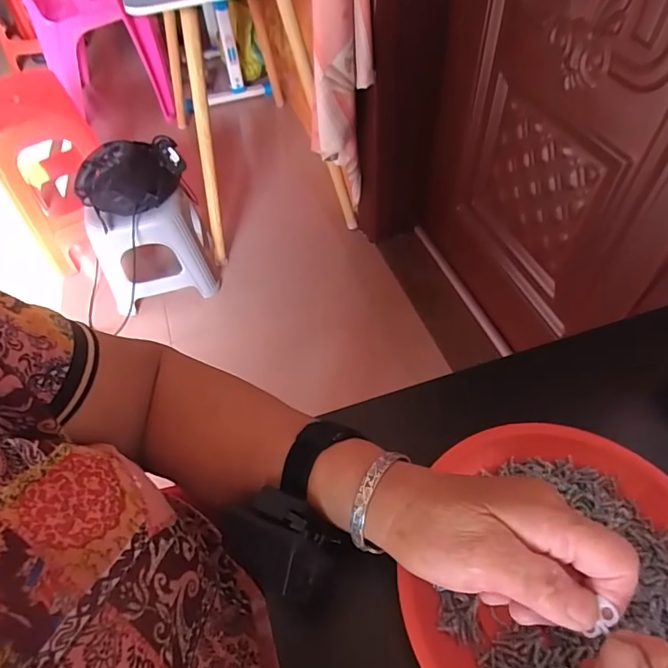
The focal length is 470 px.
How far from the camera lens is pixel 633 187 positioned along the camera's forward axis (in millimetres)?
758

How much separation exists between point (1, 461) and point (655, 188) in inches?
33.83

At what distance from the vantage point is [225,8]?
1.834 meters

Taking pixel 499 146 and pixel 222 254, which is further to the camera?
pixel 222 254

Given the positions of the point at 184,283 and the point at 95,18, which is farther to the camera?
the point at 95,18

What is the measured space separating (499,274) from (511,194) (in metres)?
0.233

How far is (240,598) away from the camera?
340 mm

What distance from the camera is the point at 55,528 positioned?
0.213 meters

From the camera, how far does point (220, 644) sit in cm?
28.8

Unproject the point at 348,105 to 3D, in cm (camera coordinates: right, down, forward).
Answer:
(3.6, -55.0, 113.4)

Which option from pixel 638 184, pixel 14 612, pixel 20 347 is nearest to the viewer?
pixel 14 612

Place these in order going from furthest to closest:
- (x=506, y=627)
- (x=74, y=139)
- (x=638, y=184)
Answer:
(x=74, y=139) > (x=638, y=184) > (x=506, y=627)

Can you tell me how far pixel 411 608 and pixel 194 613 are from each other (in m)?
0.128

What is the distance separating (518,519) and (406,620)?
113 mm

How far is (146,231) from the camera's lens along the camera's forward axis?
124.4cm

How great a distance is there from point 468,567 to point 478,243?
1170mm

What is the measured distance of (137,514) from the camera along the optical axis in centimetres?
25.5

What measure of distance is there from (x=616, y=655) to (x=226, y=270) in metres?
1.480

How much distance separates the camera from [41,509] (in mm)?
218

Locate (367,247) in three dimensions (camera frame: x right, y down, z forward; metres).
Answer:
(0.113, -0.291, 1.575)

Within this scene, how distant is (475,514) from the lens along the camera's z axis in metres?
0.211

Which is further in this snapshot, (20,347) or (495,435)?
(495,435)

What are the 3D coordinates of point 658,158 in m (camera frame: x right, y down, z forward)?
(0.478, -0.259, 0.692)
